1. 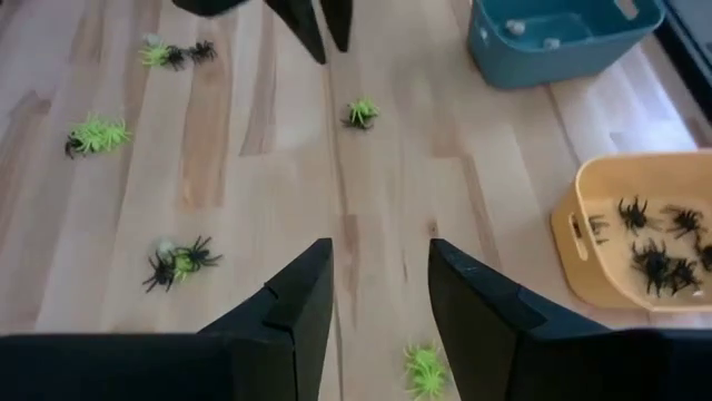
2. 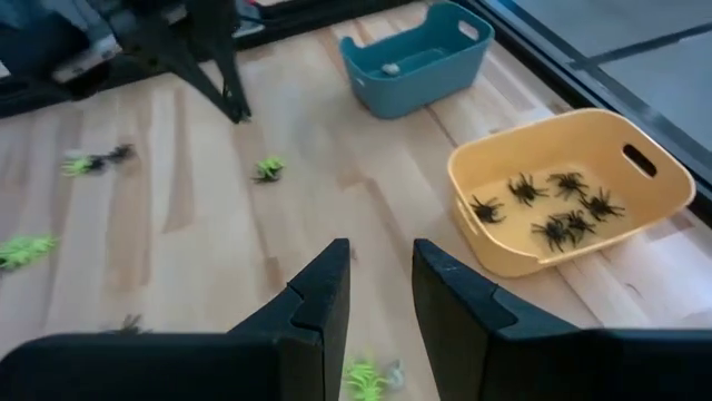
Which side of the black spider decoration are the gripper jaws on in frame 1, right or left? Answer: left
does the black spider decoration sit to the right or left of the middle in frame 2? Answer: right
